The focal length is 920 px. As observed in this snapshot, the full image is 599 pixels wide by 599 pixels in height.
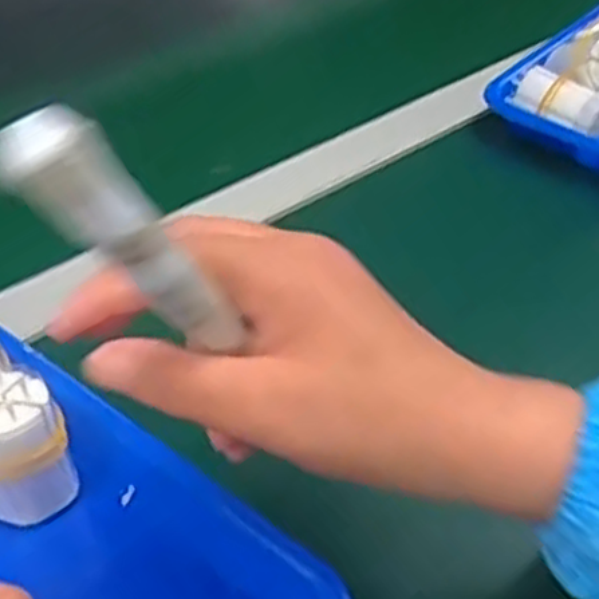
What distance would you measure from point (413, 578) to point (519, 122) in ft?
1.150

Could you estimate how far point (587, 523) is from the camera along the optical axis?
27.9cm

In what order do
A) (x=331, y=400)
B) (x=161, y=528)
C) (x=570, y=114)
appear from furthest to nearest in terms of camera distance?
1. (x=570, y=114)
2. (x=161, y=528)
3. (x=331, y=400)

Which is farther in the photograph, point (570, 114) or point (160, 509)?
point (570, 114)

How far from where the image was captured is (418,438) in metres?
0.281

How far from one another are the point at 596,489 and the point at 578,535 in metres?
0.018

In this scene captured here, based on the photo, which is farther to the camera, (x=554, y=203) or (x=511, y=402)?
(x=554, y=203)

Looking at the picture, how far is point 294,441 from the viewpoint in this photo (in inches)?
11.10

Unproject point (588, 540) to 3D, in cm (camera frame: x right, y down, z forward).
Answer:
(9.3, 7.7, 28.0)

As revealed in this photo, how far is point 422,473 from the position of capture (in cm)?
28.3

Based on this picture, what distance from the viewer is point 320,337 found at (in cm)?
27.9

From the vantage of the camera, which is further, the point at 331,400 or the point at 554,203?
the point at 554,203

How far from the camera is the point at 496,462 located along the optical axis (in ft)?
0.931

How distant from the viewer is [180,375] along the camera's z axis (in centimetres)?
28.8

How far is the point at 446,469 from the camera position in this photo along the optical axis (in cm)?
28.2

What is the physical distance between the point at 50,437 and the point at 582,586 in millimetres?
215

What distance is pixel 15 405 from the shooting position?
36.8 centimetres

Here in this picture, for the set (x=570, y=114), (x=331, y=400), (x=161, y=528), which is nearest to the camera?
(x=331, y=400)

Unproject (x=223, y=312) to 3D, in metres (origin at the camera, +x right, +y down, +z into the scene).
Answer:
(-0.023, 0.005, 0.288)

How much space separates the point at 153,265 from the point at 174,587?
0.182 meters

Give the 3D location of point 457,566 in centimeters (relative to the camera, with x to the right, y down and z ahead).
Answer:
(6.5, 11.0, 36.3)

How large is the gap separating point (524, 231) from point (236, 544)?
0.354 metres

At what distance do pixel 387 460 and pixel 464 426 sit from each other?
0.027 metres
